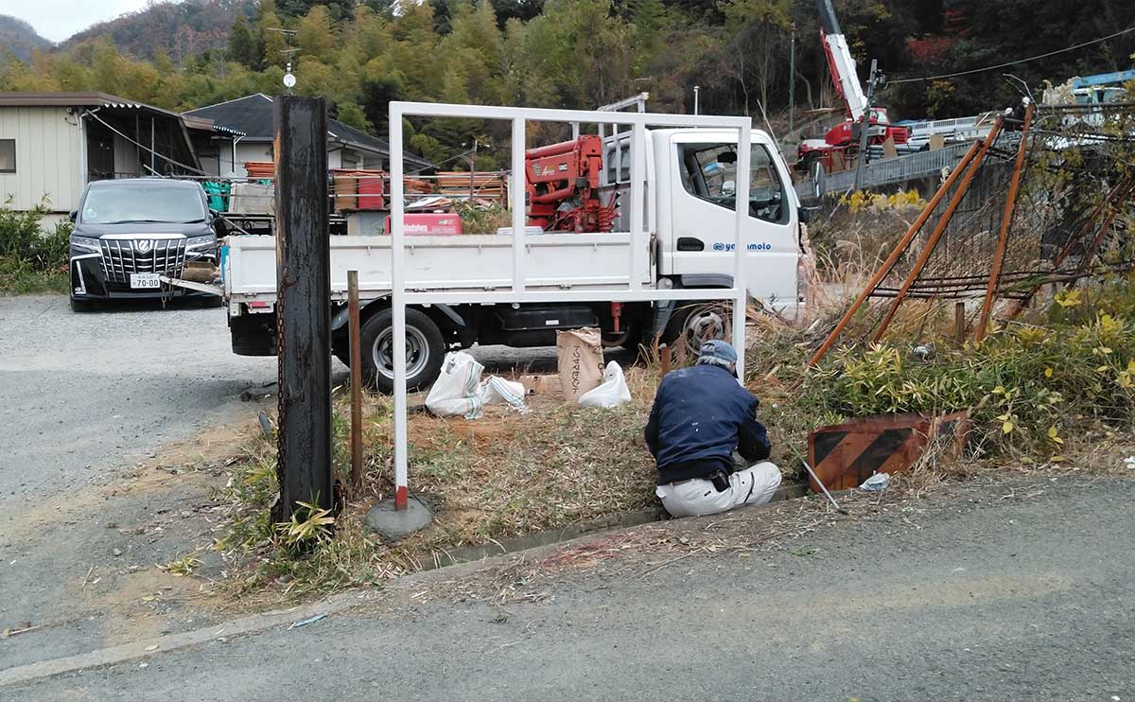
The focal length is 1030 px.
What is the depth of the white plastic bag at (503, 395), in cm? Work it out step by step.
Edge pixels: (480, 388), (525, 396)
Real size ≈ 33.8 cm
Size in pixels = sqrt((525 - 480)^2 + (396 - 388)^2) = 46 px
Depth = focal length * real size / size in pixels = 1030 * 33.8 / 46 = 756.8 cm
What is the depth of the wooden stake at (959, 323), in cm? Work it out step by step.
Edge pixels: (960, 301), (959, 344)
Real size ≈ 30.1 cm
Size in pixels = sqrt((960 - 959)^2 + (344 - 301)^2) = 43 px
Depth = focal length * real size / size in pixels = 1030 * 30.1 / 43 = 721.0 cm
